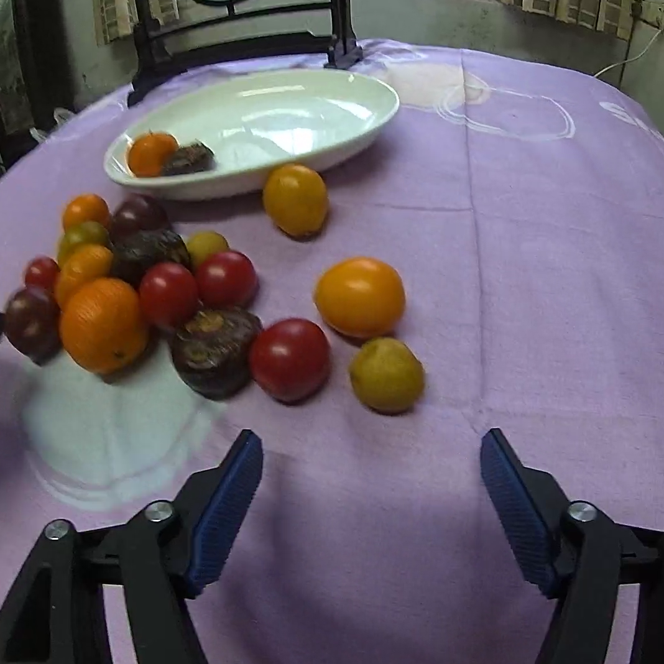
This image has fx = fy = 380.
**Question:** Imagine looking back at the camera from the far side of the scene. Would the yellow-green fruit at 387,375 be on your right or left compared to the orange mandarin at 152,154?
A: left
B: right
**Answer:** A: left

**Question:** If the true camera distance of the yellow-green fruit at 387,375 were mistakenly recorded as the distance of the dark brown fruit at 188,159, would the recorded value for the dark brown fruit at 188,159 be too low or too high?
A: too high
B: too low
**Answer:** B: too low

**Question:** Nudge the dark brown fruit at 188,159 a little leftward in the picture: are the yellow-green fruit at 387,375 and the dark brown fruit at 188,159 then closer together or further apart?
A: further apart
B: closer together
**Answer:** A: further apart

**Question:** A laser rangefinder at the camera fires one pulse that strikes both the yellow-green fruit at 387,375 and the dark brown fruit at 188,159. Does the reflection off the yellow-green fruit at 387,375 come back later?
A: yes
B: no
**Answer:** B: no

